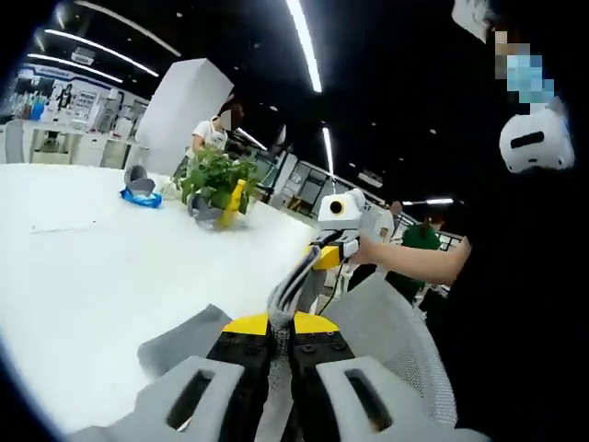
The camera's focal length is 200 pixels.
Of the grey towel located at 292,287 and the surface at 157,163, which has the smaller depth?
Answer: grey towel located at 292,287
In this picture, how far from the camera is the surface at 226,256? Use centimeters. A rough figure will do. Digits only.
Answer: 56
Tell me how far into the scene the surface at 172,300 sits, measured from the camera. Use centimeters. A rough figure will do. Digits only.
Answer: 28
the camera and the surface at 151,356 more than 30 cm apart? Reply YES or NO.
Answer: NO
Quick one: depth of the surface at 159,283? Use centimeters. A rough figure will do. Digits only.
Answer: 30
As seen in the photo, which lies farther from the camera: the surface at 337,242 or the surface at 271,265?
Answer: surface at 271,265
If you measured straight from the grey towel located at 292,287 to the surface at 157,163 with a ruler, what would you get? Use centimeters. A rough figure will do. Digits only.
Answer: 342
